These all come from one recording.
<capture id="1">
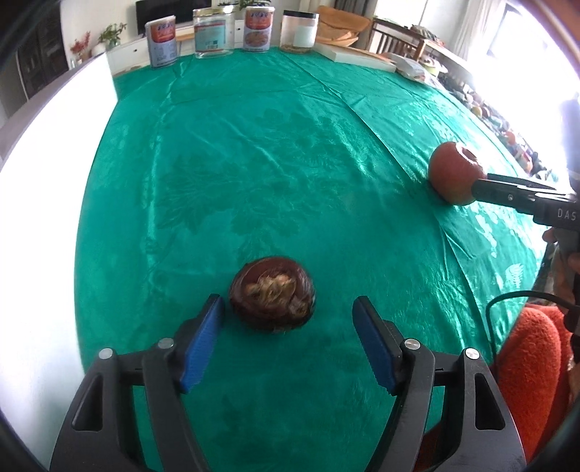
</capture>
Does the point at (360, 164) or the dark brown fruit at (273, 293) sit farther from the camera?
The point at (360, 164)
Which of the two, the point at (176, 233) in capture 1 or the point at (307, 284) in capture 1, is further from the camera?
The point at (176, 233) in capture 1
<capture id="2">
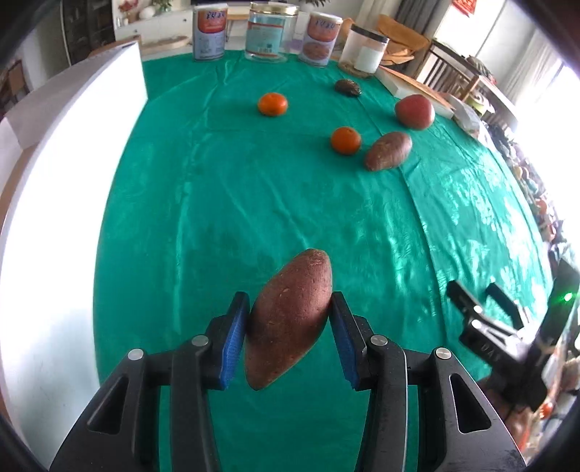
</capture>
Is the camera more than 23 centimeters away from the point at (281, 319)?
No
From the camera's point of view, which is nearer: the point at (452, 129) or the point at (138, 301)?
The point at (138, 301)
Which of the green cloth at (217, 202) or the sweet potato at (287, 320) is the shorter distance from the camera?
The sweet potato
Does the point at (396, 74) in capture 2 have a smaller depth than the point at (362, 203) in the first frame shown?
No
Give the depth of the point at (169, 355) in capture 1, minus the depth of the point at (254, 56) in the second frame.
-25.4 centimeters
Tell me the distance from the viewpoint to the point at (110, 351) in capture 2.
11.5 centimeters
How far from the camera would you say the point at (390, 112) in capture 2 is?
32.3 centimeters
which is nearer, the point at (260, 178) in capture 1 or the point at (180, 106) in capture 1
The point at (260, 178) in capture 1
